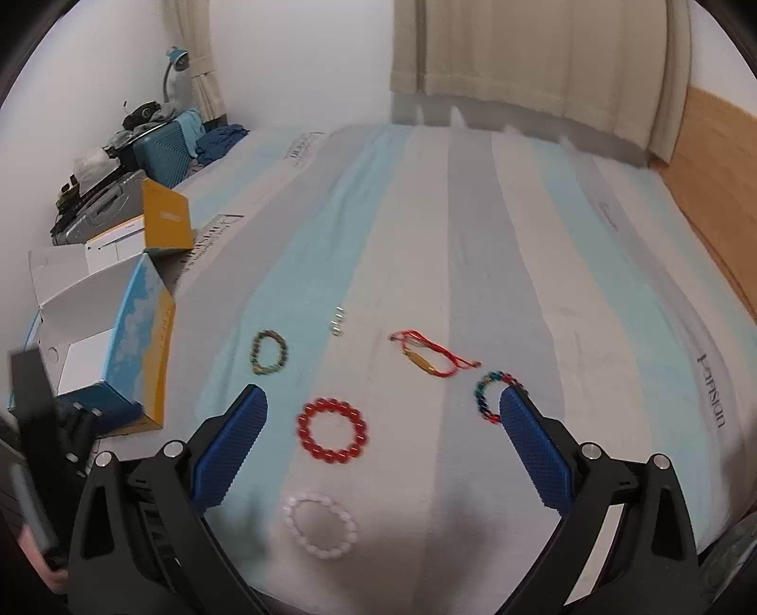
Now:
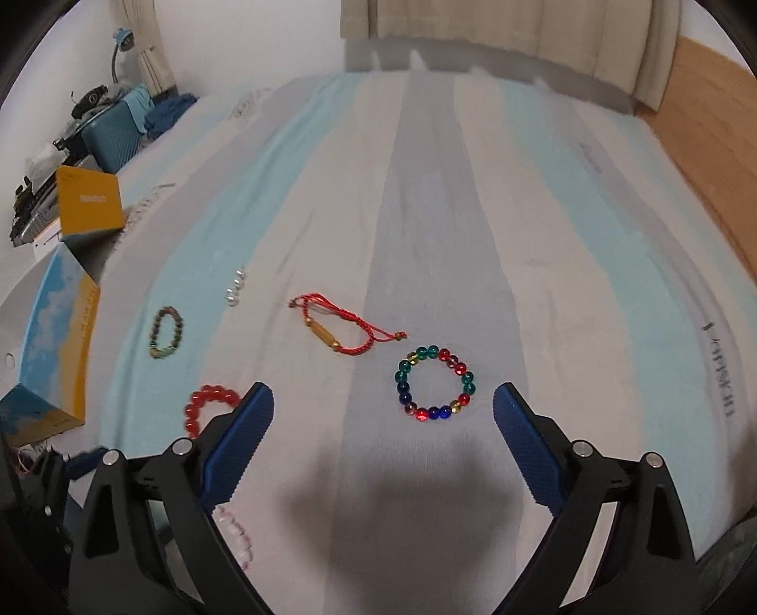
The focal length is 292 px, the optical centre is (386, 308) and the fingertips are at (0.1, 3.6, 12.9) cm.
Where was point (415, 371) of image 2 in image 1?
[488, 390]
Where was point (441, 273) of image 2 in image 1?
[500, 318]
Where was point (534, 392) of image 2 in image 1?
[567, 409]
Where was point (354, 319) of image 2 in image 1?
[442, 351]
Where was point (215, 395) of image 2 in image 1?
[331, 406]
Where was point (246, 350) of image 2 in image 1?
[354, 373]
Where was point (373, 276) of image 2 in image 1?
[452, 318]
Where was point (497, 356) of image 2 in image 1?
[542, 380]
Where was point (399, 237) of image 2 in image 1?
[466, 288]
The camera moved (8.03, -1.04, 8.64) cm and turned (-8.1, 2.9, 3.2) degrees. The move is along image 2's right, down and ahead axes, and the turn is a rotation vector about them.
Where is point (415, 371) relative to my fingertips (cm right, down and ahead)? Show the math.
In image 1: (488, 390)
Lens distortion: too large to triangulate
Estimated depth ≈ 23.8 cm
Right of the camera ≈ 2.4 cm
Down from the camera ≈ 5.3 cm
From the fingertips = (right, down, depth) − fingertips = (2.4, 5.3, 23.8) − (0.1, 3.6, 12.9) = (2.3, 1.7, 10.9) cm
Would closing now pinch that exact spot? no
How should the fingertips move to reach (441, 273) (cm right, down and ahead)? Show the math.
In image 1: (500, 318)
Lens distortion: too large to triangulate
Estimated depth ≈ 29.8 cm
Right of the camera ≈ 5.7 cm
Down from the camera ≈ -3.7 cm
From the fingertips = (right, down, depth) − fingertips = (5.7, -3.7, 29.8) − (0.1, 3.6, 12.9) = (5.6, -7.3, 16.9) cm
Would closing now pinch that exact spot? no
